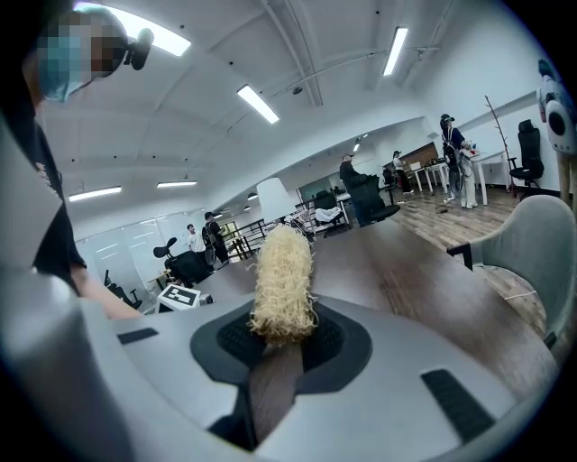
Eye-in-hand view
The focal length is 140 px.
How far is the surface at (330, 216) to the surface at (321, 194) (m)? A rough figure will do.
It's about 0.7 m.
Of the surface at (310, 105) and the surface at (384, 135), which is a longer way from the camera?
The surface at (384, 135) is further.
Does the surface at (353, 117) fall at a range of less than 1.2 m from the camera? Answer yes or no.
no
